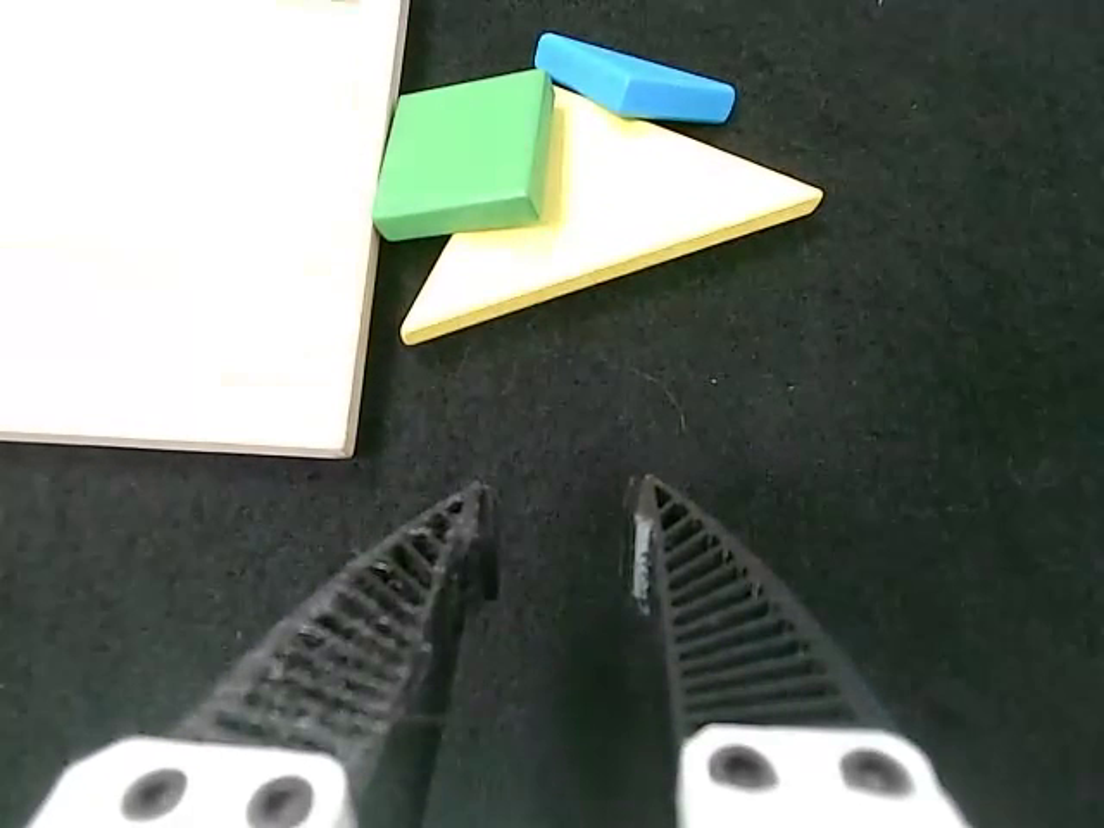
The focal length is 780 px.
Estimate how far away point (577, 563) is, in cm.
15.9
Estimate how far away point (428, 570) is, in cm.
11.0
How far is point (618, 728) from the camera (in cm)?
15.0
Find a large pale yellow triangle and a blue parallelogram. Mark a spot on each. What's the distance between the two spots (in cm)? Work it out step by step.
Large pale yellow triangle: at (630, 216), depth ~ 17.5 cm
Blue parallelogram: at (635, 80), depth ~ 17.3 cm
Offset in the image plane ~ 3.0 cm
Depth offset = 17.5 - 17.3 = 0.2 cm
Total distance = sqrt(offset in the image plane**2 + depth offset**2) = sqrt(3.0**2 + 0.2**2) = 3.0 cm
